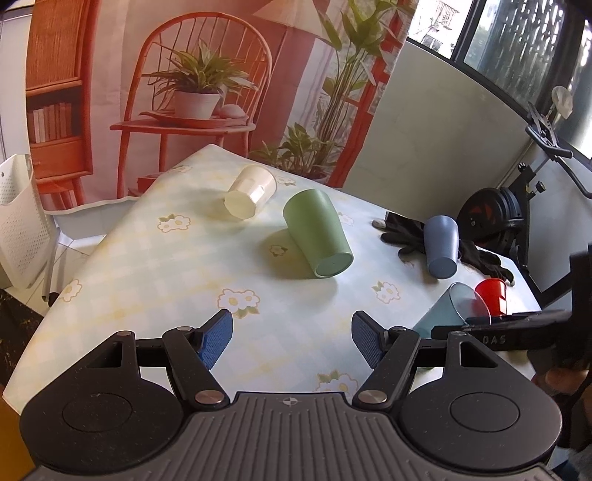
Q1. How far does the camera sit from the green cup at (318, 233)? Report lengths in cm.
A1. About 32.2 cm

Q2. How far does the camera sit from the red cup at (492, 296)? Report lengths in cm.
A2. About 35.0 cm

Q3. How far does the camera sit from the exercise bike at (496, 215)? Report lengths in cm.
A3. About 104.9 cm

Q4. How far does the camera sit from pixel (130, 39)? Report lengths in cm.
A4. About 43.2 cm

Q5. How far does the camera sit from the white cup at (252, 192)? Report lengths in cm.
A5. About 35.1 cm

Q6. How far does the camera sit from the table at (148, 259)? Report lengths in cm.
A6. About 27.8 cm

